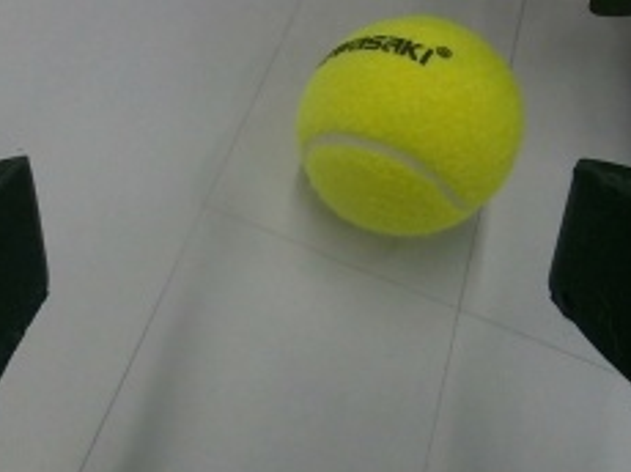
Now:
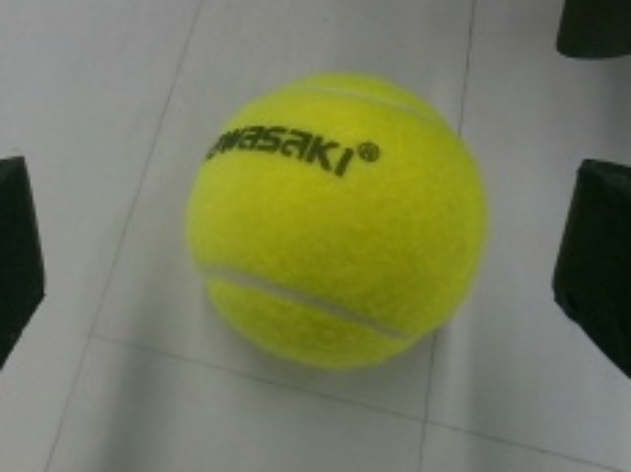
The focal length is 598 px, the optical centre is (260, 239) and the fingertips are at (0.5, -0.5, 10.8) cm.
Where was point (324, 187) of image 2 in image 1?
[411, 71]
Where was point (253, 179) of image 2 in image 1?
[360, 67]
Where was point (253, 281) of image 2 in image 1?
[351, 137]
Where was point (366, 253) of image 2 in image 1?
[437, 117]
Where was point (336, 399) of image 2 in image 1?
[389, 280]
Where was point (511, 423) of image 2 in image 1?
[530, 319]
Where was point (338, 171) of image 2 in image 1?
[422, 61]
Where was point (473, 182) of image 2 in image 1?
[515, 94]
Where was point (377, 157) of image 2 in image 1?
[449, 56]
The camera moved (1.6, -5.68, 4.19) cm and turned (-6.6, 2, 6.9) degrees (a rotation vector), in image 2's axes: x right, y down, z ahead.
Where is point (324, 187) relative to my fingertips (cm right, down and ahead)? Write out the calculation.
Match in image 1: (411, 71)
Lens distortion: small
With the camera's turn undone = (411, 71) rotated by (6.6, -2, -6.9) degrees = (369, -21)
Shift in y = -21 − 187 = -208 px
Pixels from centre = -21 − 239 = -260 px
Depth = (focal length × move down − pixels from centre × move ahead) / shift = (598 × (-5.68) − (-260) × 4.19) / (-208) = (-3396.64 − (-1089.4)) / (-208) = -2307.24 / (-208) = 11.1 cm
Right of the camera = (x − centre x) × depth / focal length = (324 − 260) × 11.1 / 598 = 1.2 cm
Down from the camera = (y − centre y) × depth / focal length = (187 − 239) × 11.1 / 598 = -1.0 cm
Offset = (right, down, depth) − fingertips = (1.2, -1.0, 11.1) − (0.5, -0.5, 10.8) = (0.7, -0.5, 0.3) cm
Between the fingers? yes
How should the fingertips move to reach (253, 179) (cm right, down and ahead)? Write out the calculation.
Match in image 1: (360, 67)
Lens distortion: small
With the camera's turn undone = (360, 67) rotated by (6.6, -2, -6.9) degrees = (316, -19)
Shift in y = -19 − 179 = -198 px
Pixels from centre = -19 − 239 = -258 px
Depth = (focal length × move down − pixels from centre × move ahead) / shift = (598 × (-5.68) − (-258) × 4.19) / (-198) = (-3396.64 − (-1081.02)) / (-198) = -2315.62 / (-198) = 11.7 cm
Right of the camera = (x − centre x) × depth / focal length = (253 − 260) × 11.7 / 598 = -0.1 cm
Down from the camera = (y − centre y) × depth / focal length = (179 − 239) × 11.7 / 598 = -1.2 cm
Offset = (right, down, depth) − fingertips = (-0.1, -1.2, 11.7) − (0.5, -0.5, 10.8) = (-0.6, -0.7, 0.9) cm
Between the fingers? maybe
